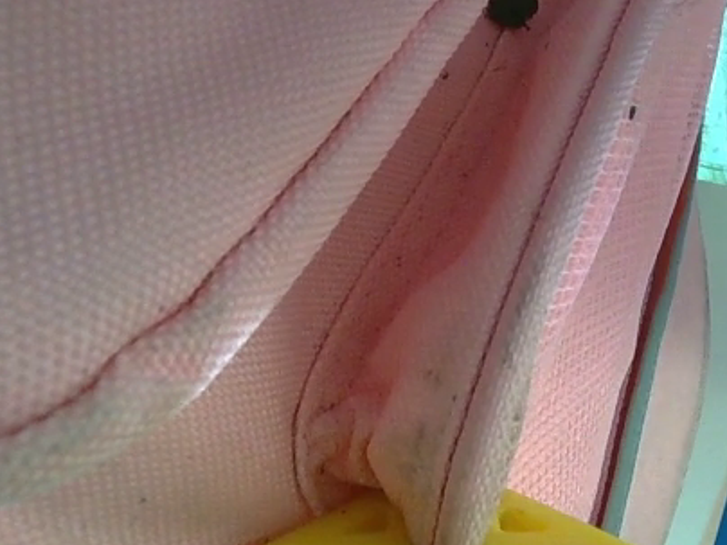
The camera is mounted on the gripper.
- Is the point at (720, 263) more than 30 centimeters from where the picture was taken?
- yes
- Distance of the point at (278, 193) from the lens, in cm?
- approximately 6.5 centimeters
- Hey, which is nearer the camera, the point at (251, 20) or the point at (711, 369)?
- the point at (251, 20)
- What's the depth to the point at (375, 416), in cm?
- approximately 7.8 centimeters
- Is the point at (215, 468) at less than 20 centimeters from the camera?
- yes
- How much distance separates the camera from the point at (609, 150), in cm?
- approximately 7.4 centimeters
- need distance the point at (720, 263) to the point at (609, 150)
Measure in cm.
- approximately 68.2 centimeters
